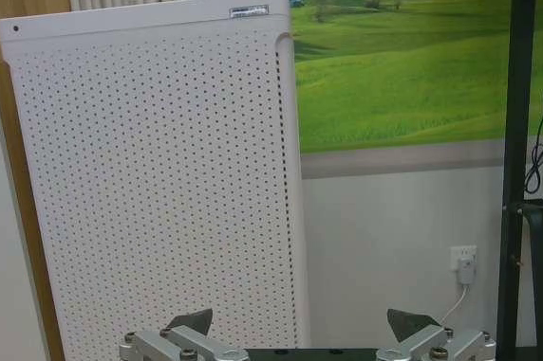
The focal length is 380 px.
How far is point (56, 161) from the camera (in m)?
0.743
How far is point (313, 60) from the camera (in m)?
1.149
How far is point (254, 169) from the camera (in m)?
0.718
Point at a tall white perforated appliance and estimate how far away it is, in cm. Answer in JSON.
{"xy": [167, 226], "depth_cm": 75.5}
